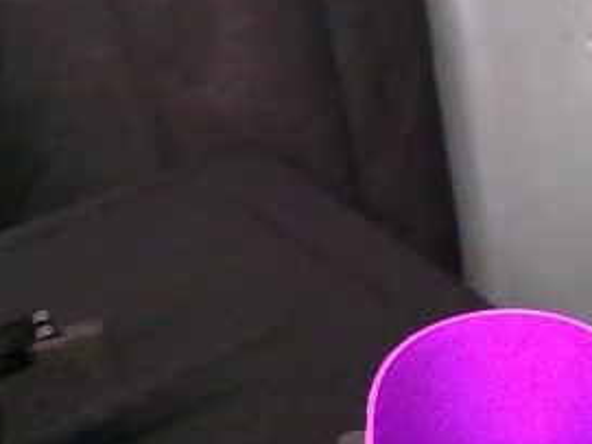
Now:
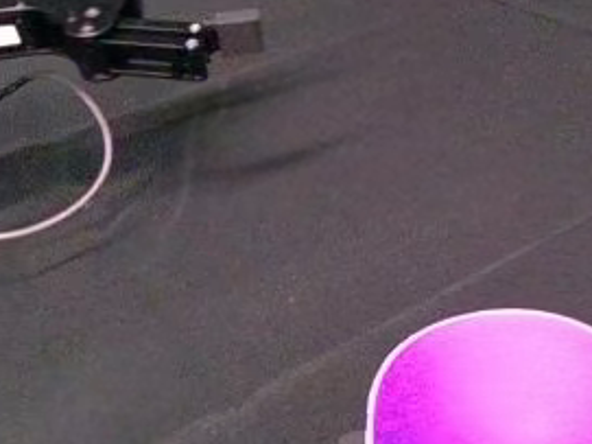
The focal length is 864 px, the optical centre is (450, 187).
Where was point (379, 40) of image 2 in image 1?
[263, 352]
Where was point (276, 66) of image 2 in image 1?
[161, 386]
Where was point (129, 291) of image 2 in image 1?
out of view
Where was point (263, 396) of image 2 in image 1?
out of view
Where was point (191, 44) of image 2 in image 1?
out of view
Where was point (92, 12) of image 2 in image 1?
out of view
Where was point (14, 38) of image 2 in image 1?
out of view
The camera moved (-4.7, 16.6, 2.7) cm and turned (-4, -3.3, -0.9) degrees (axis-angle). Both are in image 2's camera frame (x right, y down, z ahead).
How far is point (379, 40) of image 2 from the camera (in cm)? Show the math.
Same point in image 1: (263, 352)
Lens distortion: small
Corrected for the turn = (263, 352) rotated by (4, 3.3, 0.9) degrees = (314, 286)
Parallax in y = 286 - 40 = 246 px
Pixels from centre = 286 - 187 = 99 px
Depth = (focal length * move down - pixels from centre * move ahead) / parallax = (864 * 16.6 - 99 * 2.7) / 246 = (14342.4 - 267.3) / 246 = 14075.1 / 246 = 57.2 cm
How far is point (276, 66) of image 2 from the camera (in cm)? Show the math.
Same point in image 1: (161, 386)
Lens distortion: small
Corrected for the turn = (161, 386) rotated by (4, 3.3, 0.9) degrees = (216, 317)
Parallax in y = 317 - 66 = 251 px
Pixels from centre = 317 - 187 = 130 px
Depth = (focal length * move down - pixels from centre * move ahead) / parallax = (864 * 16.6 - 130 * 2.7) / 251 = (14342.4 - 351) / 251 = 13991.4 / 251 = 55.7 cm
